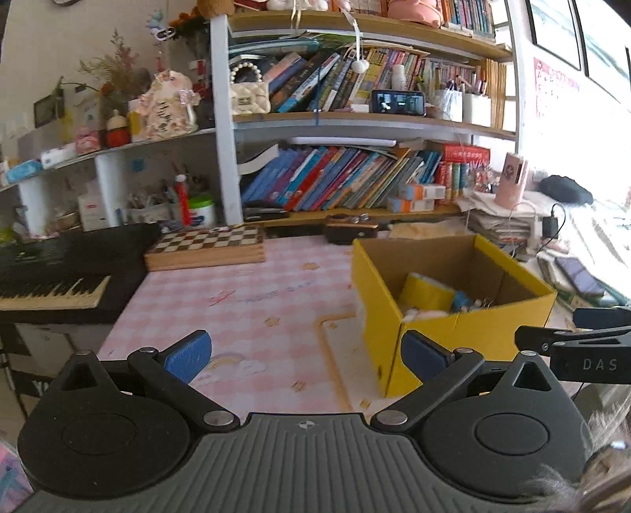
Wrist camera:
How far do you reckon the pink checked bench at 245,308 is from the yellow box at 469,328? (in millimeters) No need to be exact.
364
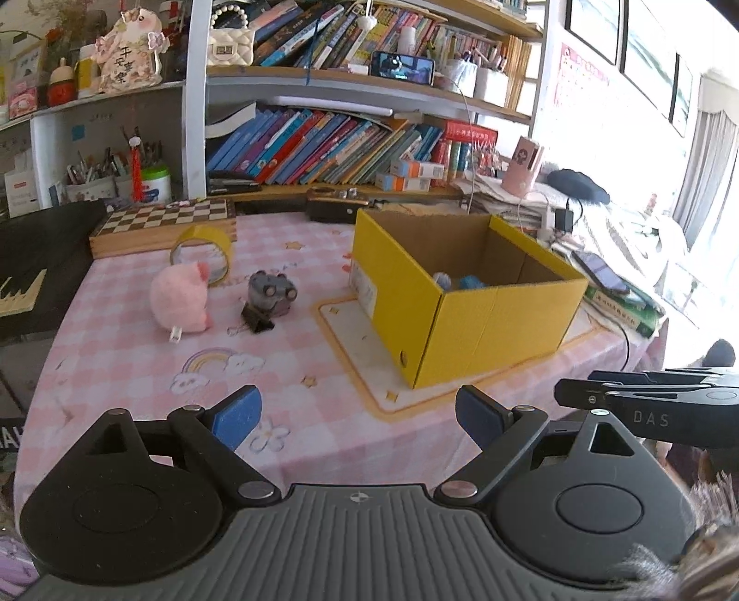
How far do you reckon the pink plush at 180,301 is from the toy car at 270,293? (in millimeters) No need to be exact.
107
